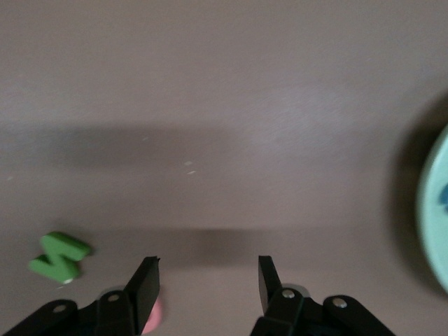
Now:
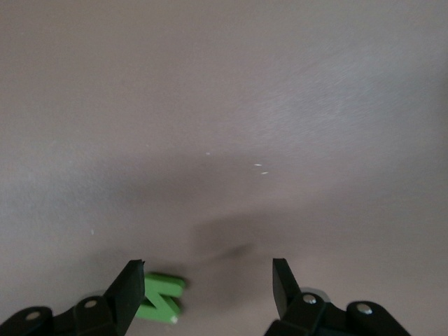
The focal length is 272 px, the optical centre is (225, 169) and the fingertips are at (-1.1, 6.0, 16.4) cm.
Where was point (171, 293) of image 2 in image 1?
[74, 257]
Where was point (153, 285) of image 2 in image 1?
[57, 246]
